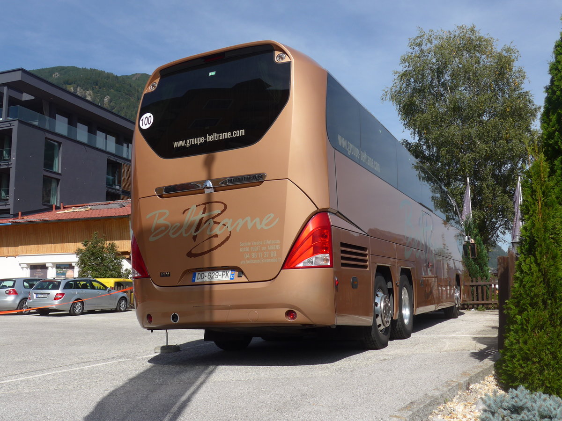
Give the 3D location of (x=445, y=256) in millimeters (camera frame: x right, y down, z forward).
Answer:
(4422, 1239, 14867)

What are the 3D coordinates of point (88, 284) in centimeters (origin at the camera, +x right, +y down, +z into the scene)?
(-860, 331, 2470)

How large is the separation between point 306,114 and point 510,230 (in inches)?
1273

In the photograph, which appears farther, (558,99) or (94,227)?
(94,227)

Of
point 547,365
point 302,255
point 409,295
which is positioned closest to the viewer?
point 547,365

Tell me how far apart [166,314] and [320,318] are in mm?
2045

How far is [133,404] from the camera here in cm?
500

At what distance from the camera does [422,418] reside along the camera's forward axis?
426 centimetres

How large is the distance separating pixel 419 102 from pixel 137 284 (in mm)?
30917

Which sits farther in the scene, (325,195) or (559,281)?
(325,195)

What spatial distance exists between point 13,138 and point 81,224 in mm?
8145

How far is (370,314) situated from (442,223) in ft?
26.1

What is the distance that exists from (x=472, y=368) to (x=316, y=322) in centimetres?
176

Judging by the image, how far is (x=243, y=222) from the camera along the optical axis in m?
6.78

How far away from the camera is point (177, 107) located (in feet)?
24.5

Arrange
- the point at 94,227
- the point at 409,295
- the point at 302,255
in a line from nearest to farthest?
the point at 302,255
the point at 409,295
the point at 94,227

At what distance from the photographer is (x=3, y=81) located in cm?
3909

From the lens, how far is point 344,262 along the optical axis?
23.1ft

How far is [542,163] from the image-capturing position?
5.29 metres

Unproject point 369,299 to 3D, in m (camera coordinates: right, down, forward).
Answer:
(1.26, 1.26, 7.85)

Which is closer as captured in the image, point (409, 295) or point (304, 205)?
point (304, 205)

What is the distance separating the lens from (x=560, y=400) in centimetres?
434

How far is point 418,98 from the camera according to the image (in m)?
35.4
